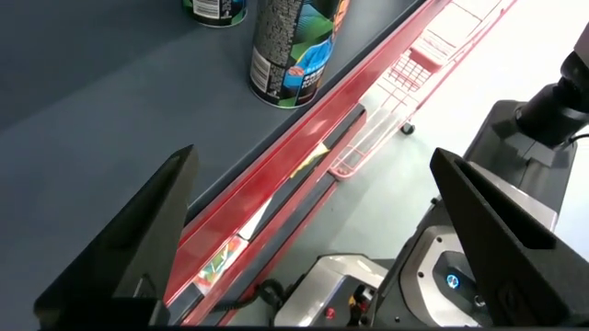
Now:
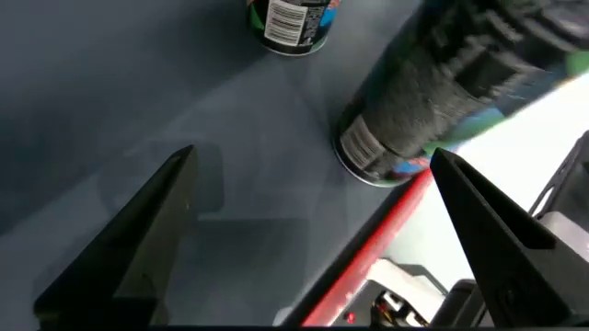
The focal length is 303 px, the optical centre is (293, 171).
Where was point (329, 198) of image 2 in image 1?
[243, 114]
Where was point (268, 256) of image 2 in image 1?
[195, 148]
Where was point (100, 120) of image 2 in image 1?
[71, 68]
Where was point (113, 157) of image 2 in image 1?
[80, 90]
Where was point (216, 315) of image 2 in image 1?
hidden
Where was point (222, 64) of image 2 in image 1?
[164, 34]
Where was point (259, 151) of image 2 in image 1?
[191, 86]
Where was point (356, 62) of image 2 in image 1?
hidden
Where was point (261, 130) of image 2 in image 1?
[193, 73]
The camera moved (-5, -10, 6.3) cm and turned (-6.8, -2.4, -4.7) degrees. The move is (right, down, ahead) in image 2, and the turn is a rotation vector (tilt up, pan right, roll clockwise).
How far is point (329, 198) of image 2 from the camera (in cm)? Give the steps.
Same point in image 1: (243, 114)
Lens distortion: small
Corrected for the turn = (243, 114) rotated by (6.8, 2.4, 4.7) degrees = (261, 73)
Parallax in y = 73 - 198 = -125 px
Pixels from centre = 73 - 171 = -98 px
Depth = (focal length · move down - pixels from centre · move ahead) / parallax = (303 · (-10) - (-98) · 6.3) / (-125) = (-3030 - (-617.4)) / (-125) = -2412.6 / (-125) = 19.3 cm
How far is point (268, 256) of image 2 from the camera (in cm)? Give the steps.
Same point in image 1: (195, 148)
Lens distortion: small
Corrected for the turn = (195, 148) rotated by (6.8, 2.4, 4.7) degrees = (211, 104)
Parallax in y = 104 - 256 = -152 px
Pixels from centre = 104 - 171 = -67 px
Depth = (focal length · move down - pixels from centre · move ahead) / parallax = (303 · (-10) - (-67) · 6.3) / (-152) = (-3030 - (-422.1)) / (-152) = -2607.9 / (-152) = 17.2 cm
